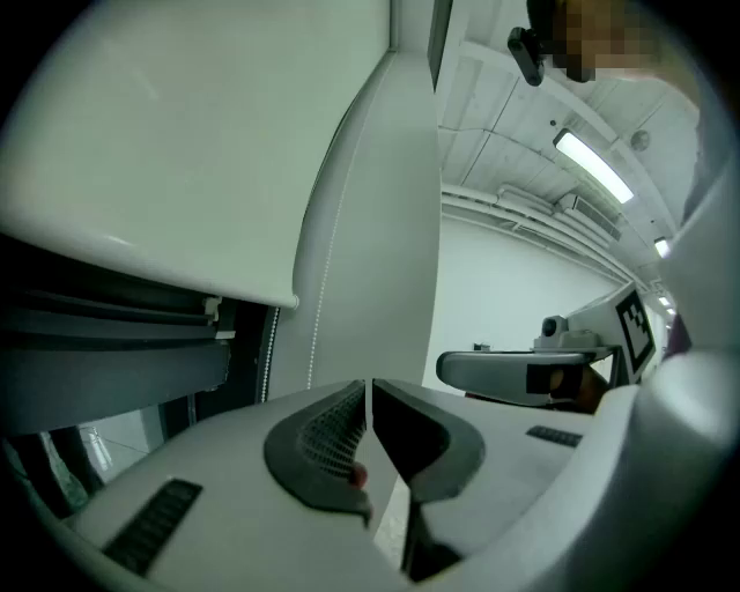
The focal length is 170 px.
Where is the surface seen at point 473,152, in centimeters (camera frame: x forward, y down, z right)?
(120.9, -134.4, 96.2)

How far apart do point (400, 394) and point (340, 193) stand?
1.018 ft

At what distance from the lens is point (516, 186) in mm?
1381

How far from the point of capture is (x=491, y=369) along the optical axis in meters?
0.095

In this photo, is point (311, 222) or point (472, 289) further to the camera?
point (472, 289)

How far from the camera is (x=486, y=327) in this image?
5.327ft

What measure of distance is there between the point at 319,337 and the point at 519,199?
2.354 meters

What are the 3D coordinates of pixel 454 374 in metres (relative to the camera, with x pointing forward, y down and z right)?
(0.109, 0.055, 0.059)

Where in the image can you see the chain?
(323, 289)

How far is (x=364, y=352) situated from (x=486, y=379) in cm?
16.6

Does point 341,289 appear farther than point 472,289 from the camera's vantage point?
No

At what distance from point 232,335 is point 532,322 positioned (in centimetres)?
256.3

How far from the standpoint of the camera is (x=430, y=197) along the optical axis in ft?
0.885

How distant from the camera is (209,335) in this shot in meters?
0.159

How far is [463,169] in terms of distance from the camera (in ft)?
4.694

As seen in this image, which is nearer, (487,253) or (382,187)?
(382,187)

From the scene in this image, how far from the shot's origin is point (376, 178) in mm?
280

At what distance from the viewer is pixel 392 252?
0.846ft
